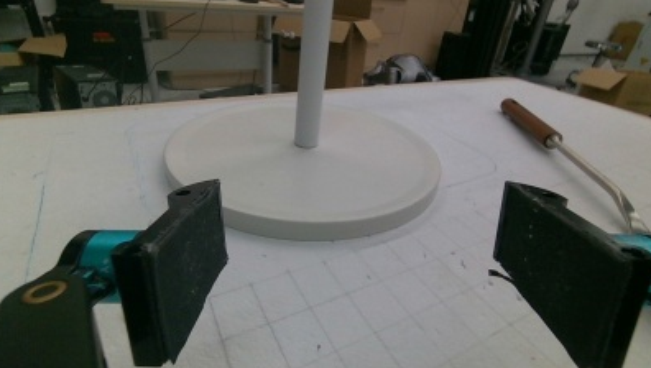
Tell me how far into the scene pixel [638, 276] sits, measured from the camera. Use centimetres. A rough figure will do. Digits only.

6

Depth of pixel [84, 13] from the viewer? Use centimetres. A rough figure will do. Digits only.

212

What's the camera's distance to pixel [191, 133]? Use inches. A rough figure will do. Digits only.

11

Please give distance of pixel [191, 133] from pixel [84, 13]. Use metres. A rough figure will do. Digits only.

2.48

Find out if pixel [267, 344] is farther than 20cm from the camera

no

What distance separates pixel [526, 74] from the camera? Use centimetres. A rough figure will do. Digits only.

328

